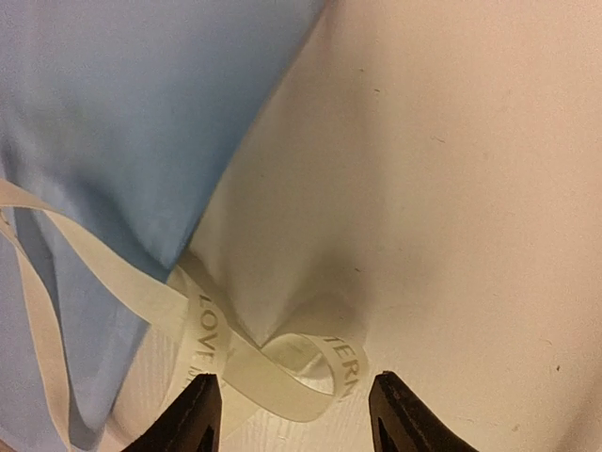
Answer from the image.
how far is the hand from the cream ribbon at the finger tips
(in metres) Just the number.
0.070

